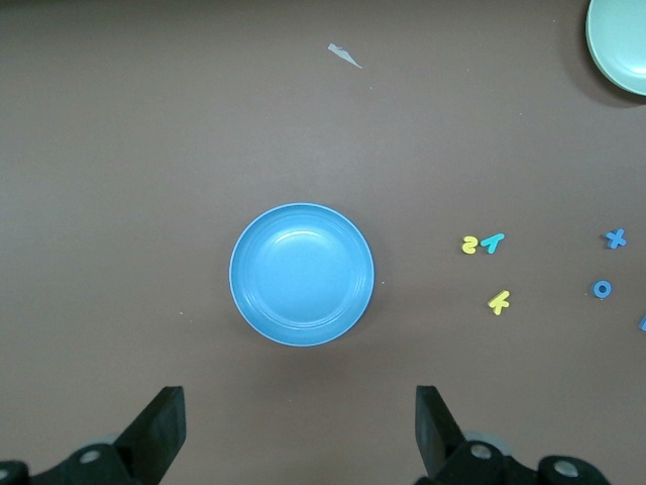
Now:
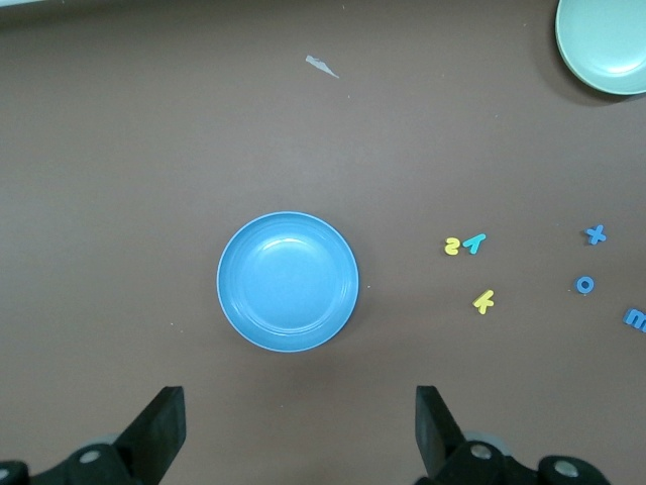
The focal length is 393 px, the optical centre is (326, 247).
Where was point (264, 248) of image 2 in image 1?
[279, 239]
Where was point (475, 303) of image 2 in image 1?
[491, 304]
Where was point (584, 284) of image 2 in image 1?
[602, 288]
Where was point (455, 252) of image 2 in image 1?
[473, 250]
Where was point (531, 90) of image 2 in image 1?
[557, 88]
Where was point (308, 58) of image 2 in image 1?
[331, 46]
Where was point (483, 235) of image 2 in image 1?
[502, 235]
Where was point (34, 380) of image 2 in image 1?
[39, 365]
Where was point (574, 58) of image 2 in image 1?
[604, 57]
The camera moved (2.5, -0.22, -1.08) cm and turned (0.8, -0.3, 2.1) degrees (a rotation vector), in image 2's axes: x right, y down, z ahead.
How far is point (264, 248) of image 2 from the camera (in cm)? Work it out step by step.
Match in image 1: (279, 239)
Lens distortion: small
Without the rotation = (279, 239) rotated by (-0.8, 0.3, -2.1) degrees = (281, 246)
Disparity in x = 281 - 264 = 17 px
Pixels from centre = 281 - 326 = -45 px
Depth = (focal length × move right - pixels from centre × move ahead) / disparity = (393 × 2.5 - (-45) × (-1.08)) / 17 = (982.5 - 48.6) / 17 = 933.9 / 17 = 54.9 cm
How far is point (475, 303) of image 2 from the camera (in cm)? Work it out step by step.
Match in image 1: (491, 304)
Lens distortion: small
Without the rotation = (491, 304) rotated by (-0.8, 0.3, -2.1) degrees = (496, 304)
Disparity in x = 496 - 475 = 21 px
Pixels from centre = 496 - 326 = 170 px
Depth = (focal length × move right - pixels from centre × move ahead) / disparity = (393 × 2.5 - 170 × (-1.08)) / 21 = (982.5 - (-183.6)) / 21 = 1166.1 / 21 = 55.5 cm
